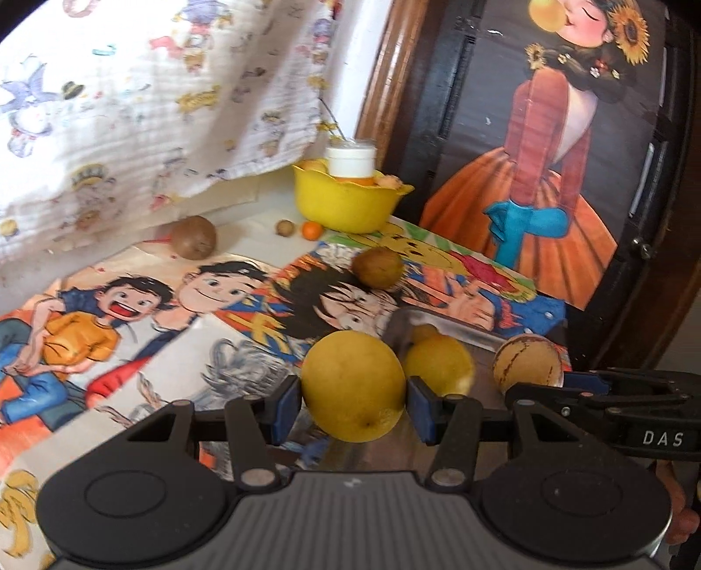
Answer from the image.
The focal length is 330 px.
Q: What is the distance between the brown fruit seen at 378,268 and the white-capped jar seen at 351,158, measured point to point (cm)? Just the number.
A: 22.5
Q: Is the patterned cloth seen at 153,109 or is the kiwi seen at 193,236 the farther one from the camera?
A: kiwi
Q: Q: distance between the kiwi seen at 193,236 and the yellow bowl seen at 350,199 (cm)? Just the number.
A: 25.3
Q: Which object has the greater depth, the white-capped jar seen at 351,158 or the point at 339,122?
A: point at 339,122
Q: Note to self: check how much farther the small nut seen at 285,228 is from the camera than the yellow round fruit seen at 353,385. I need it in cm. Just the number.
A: 33.8
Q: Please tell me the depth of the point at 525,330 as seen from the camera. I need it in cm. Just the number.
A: 38.0
